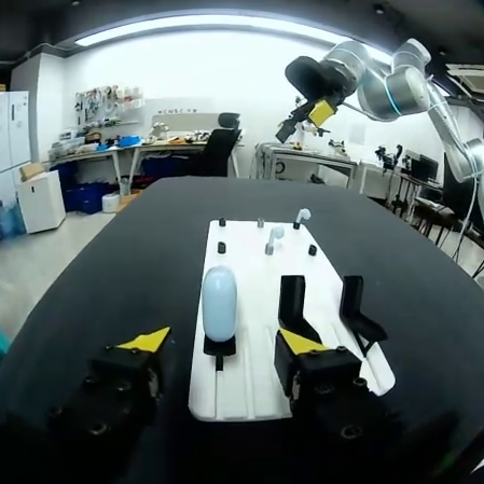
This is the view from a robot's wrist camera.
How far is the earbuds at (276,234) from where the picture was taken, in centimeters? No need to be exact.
About 28 cm.
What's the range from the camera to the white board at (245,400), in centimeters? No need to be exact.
About 12 cm.
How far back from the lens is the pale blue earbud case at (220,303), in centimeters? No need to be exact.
About 14 cm.
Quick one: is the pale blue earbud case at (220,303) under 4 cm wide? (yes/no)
Yes.
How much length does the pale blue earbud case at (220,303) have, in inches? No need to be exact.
About 2 in.
